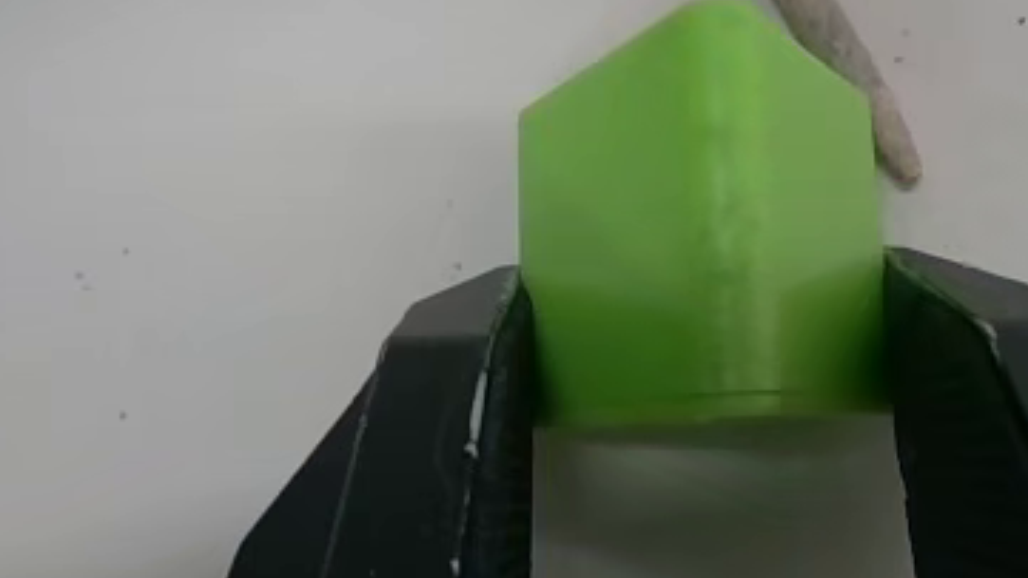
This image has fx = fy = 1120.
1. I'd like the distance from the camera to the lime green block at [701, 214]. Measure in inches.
about 3.0 in
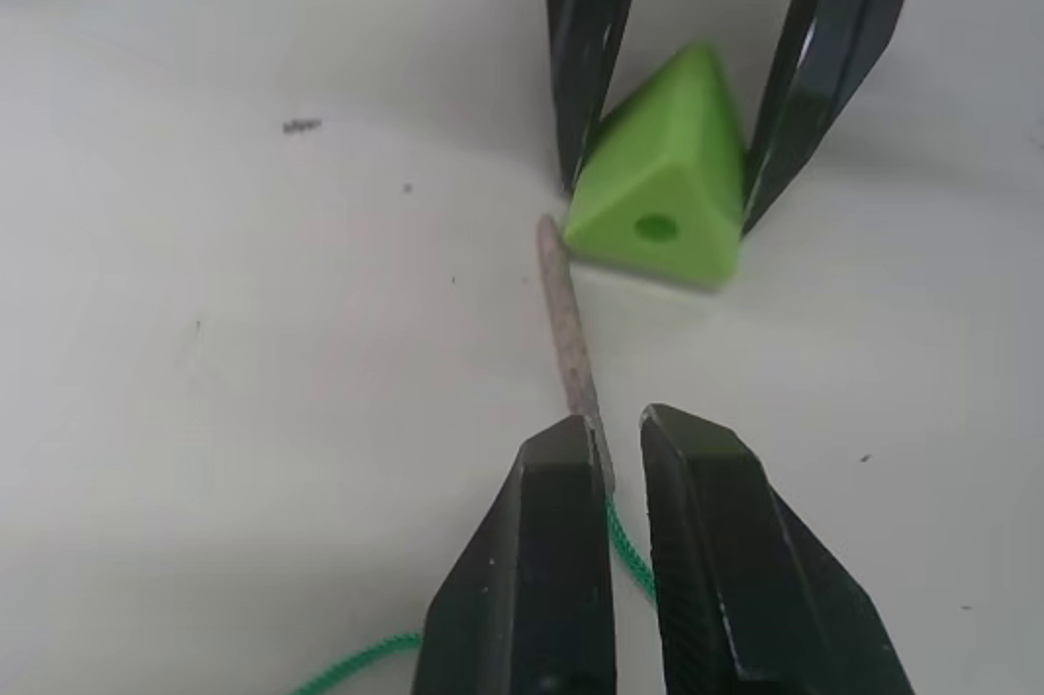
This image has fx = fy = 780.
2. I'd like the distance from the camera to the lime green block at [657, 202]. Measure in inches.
about 4.9 in
